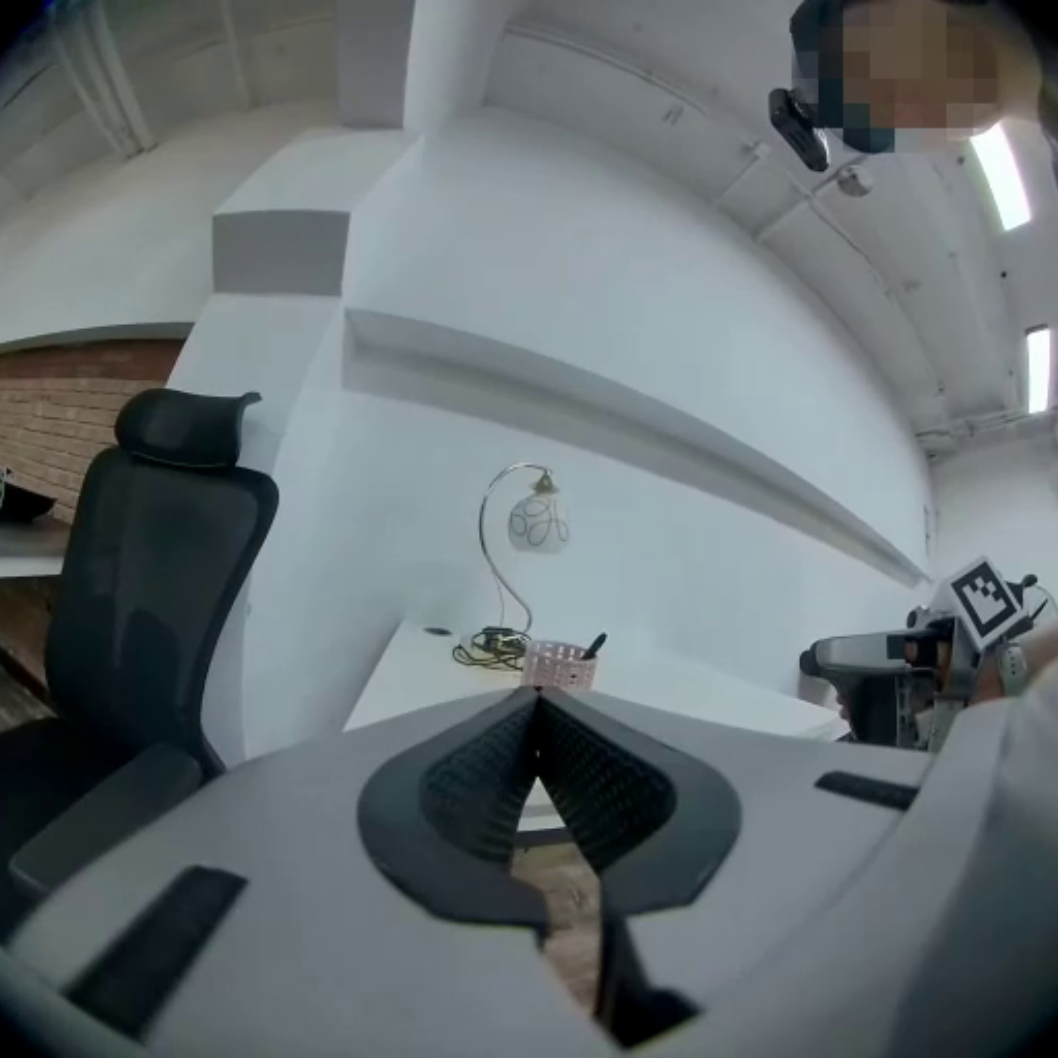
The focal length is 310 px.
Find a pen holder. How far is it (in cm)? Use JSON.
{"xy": [548, 662], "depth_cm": 33.4}
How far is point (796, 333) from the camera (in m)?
1.229
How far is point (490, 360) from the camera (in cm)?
80.8
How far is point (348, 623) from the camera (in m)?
0.711
